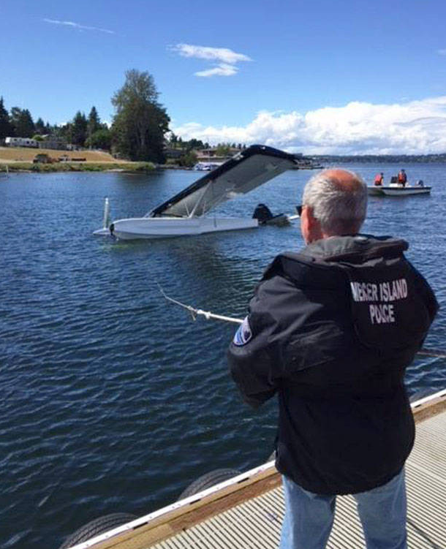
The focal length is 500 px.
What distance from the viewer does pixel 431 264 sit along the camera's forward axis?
69.1 ft

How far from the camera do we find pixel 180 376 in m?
10.3

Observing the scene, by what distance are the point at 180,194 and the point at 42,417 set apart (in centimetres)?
1897

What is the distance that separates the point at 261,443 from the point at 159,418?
1876 mm

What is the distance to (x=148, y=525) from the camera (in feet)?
13.9

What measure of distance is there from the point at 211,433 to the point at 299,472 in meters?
6.03

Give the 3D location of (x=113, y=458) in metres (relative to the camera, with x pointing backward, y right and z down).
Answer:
(-7.67, -1.66, 2.80)

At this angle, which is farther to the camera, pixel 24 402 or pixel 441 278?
pixel 441 278

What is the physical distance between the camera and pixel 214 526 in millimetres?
4191

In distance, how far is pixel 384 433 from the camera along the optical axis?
2.43 meters

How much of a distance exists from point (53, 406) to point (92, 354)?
2300 mm

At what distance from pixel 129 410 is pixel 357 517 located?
5.53 m

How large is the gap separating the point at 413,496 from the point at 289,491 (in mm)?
2429

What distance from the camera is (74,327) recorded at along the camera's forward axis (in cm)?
1303

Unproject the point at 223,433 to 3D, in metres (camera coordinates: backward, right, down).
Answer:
(-8.30, 0.01, 2.63)

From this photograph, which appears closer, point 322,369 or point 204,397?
point 322,369

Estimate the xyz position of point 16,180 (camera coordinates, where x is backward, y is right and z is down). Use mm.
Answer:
(-75390, -30936, -14023)

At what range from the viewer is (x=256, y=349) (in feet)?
7.67

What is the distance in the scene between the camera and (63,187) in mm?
65001

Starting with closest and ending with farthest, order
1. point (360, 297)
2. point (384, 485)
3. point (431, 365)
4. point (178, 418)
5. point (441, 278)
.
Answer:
1. point (360, 297)
2. point (384, 485)
3. point (178, 418)
4. point (431, 365)
5. point (441, 278)

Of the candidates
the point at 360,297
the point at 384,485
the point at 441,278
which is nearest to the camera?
the point at 360,297

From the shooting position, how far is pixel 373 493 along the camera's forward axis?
2636mm

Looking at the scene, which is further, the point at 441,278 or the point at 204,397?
the point at 441,278
